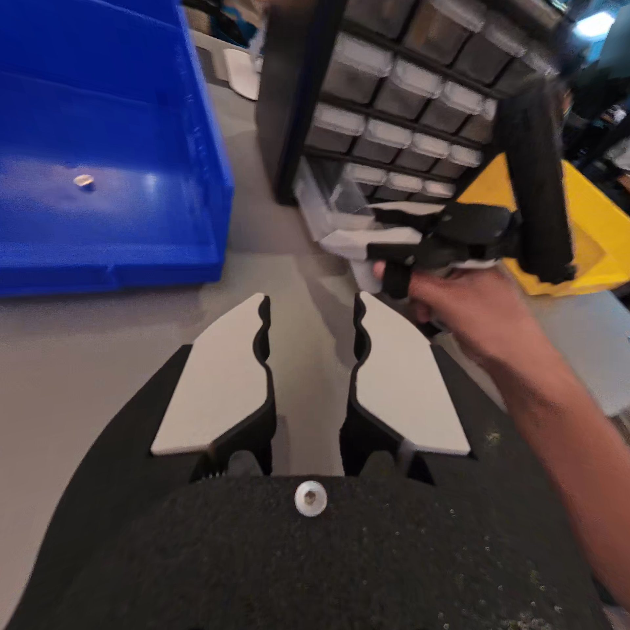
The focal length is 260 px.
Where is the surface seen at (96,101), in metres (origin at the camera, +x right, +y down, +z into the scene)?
(-0.237, -0.232, 0.287)

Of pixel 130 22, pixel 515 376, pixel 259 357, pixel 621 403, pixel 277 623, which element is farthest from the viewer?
pixel 621 403

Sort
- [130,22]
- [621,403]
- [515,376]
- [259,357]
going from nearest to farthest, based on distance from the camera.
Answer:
[259,357]
[515,376]
[130,22]
[621,403]

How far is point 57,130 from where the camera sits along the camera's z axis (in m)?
0.25

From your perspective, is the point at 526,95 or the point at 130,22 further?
the point at 130,22

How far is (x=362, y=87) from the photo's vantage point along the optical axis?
23.4 centimetres

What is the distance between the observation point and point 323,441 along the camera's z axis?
193mm

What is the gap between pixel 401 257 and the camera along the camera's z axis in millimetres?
198

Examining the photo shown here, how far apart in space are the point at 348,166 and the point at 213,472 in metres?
0.31

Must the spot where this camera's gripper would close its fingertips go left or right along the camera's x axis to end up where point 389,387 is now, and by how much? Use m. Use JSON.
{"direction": "right", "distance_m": 0.023}

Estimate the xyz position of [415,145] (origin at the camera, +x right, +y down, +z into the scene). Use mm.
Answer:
(109, -184, 287)

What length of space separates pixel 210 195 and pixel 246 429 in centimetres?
16.6

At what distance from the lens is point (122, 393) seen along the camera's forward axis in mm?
166

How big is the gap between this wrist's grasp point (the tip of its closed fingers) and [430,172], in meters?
0.30

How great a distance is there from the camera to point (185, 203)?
25.9cm

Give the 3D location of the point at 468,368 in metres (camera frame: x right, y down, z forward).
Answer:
(0.164, 0.057, 0.283)

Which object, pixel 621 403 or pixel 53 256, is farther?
pixel 621 403

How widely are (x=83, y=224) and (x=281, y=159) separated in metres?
0.18

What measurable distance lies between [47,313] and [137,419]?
0.561 feet

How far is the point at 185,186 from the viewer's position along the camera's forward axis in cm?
27.1

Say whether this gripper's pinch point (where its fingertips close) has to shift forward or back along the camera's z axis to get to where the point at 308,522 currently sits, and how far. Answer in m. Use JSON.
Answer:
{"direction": "back", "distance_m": 0.097}

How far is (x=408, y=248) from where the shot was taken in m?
0.20

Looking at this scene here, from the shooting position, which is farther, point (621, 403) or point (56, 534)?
point (621, 403)

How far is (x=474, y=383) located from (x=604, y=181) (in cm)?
209.6

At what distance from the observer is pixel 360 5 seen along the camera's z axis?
0.19 metres

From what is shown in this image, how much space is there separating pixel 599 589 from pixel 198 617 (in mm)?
384

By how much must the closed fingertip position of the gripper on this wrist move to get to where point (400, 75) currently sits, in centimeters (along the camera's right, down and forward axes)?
(7.3, -19.2, 7.9)
